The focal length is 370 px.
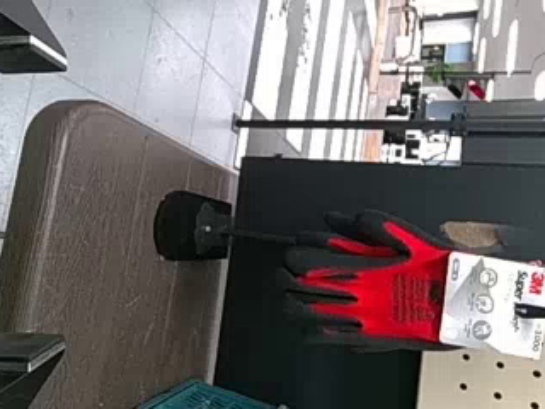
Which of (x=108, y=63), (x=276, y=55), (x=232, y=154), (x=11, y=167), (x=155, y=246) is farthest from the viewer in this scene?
(x=276, y=55)

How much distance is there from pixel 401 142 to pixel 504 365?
5060mm

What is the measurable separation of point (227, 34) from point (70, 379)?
77.84 inches

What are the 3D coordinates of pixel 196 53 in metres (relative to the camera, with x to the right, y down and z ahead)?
(-0.362, -0.717, 1.718)

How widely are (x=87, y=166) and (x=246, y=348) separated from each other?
342mm

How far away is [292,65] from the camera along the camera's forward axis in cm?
286.8

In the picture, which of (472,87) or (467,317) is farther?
(472,87)

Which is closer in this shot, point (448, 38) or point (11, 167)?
point (11, 167)

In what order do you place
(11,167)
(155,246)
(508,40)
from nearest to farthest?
(155,246), (11,167), (508,40)

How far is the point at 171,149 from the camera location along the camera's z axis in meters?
0.40

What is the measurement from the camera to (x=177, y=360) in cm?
44.4

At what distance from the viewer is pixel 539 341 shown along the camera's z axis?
12.59 inches

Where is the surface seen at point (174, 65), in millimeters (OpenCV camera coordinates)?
(-431, -609, 1578)

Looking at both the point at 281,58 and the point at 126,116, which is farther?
the point at 281,58

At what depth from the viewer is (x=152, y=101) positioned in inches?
57.94

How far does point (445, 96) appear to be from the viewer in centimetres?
572.7

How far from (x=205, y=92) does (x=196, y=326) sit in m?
1.54

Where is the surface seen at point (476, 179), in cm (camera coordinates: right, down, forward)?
(23.8, -2.9, 45.2)

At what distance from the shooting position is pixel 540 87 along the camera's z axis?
4.93 meters

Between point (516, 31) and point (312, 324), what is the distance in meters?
6.30

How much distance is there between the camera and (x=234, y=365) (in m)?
0.51

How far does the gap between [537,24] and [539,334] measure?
6.12 metres

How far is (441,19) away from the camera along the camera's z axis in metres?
5.67
